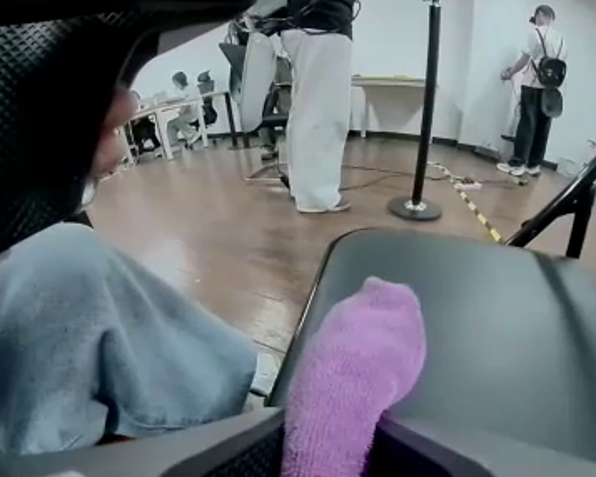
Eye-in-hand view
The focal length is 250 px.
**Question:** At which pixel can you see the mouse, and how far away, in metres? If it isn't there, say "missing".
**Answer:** missing

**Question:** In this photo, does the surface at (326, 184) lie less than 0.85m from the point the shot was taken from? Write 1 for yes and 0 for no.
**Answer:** 0

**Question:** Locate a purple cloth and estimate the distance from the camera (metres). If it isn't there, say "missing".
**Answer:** (343, 414), 0.07m

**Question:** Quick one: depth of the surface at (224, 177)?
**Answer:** 2.13m

